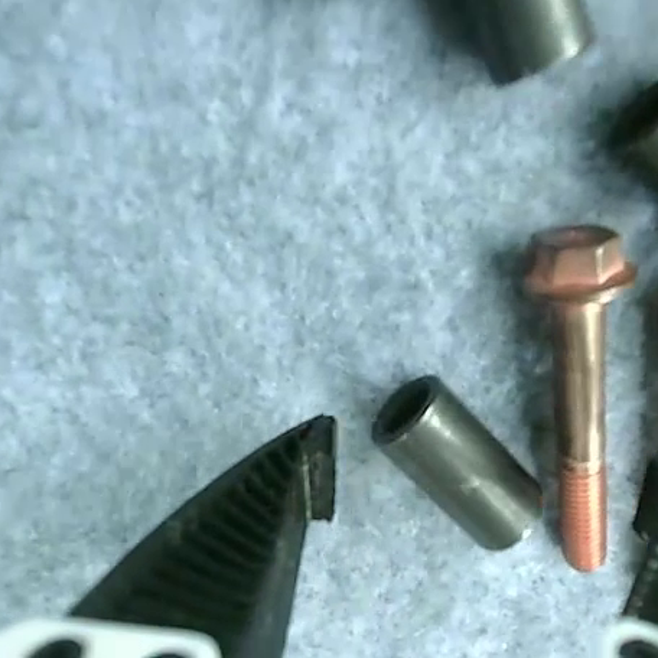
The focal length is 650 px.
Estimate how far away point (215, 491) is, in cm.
9.9
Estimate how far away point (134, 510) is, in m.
0.134
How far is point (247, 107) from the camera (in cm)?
11.4
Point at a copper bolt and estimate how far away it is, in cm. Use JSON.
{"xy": [579, 385], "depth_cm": 12.4}
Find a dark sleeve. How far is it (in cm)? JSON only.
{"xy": [461, 461], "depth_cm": 12.1}
